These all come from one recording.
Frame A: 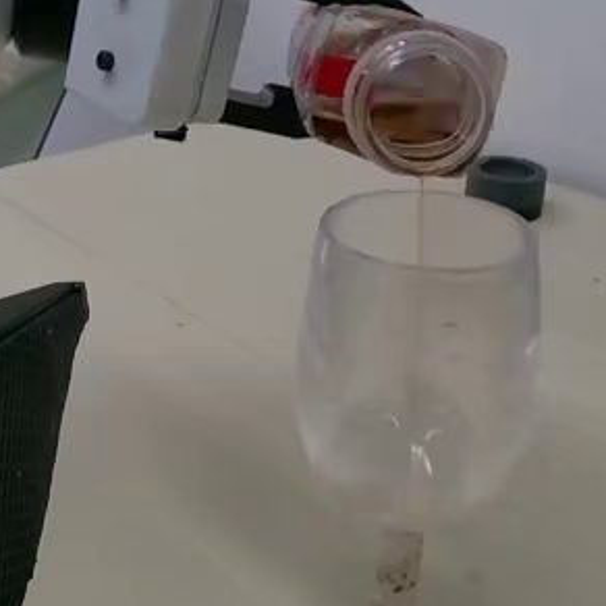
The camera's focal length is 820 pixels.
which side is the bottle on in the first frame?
right
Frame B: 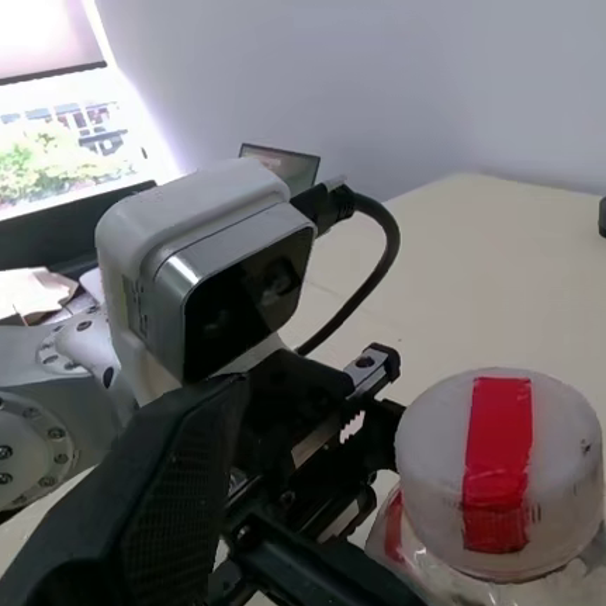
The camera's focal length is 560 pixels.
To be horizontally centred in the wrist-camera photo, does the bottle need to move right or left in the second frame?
left
